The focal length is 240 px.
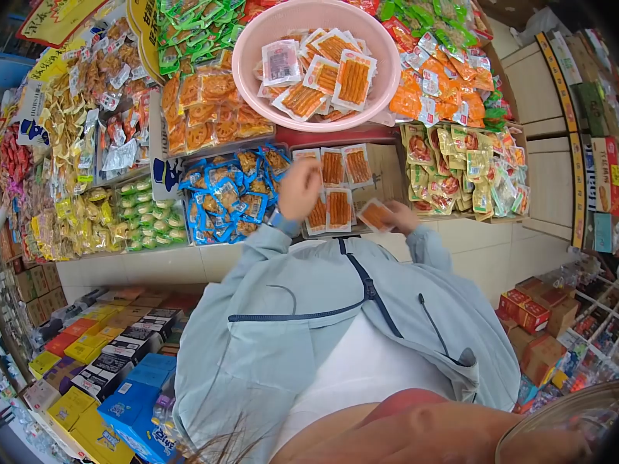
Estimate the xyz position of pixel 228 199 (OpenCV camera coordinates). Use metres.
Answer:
(-0.198, -0.080, 0.559)

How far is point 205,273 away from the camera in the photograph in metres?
1.54

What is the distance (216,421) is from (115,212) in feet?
2.52

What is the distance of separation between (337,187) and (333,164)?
0.216ft

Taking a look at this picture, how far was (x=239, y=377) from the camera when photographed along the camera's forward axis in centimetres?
17.4

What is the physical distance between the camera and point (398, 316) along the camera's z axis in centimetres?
22.8

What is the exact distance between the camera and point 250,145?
0.58m

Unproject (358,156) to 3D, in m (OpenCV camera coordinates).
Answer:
(0.134, -0.206, 0.624)

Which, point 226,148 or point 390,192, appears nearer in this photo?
point 226,148

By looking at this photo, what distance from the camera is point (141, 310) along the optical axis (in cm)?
119.8

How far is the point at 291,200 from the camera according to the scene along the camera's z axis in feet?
1.35

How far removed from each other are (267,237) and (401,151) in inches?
17.38

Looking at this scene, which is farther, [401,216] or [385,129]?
[385,129]

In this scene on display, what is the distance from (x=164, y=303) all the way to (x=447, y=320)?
1734 millimetres

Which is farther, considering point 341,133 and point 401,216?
point 341,133

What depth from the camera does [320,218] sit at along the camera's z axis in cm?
65.1

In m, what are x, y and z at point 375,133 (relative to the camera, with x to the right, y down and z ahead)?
(0.186, -0.274, 0.610)

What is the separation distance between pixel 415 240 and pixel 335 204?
242 millimetres

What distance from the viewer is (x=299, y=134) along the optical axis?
60.6 cm

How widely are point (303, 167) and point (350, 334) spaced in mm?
298

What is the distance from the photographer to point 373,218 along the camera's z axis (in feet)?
1.98
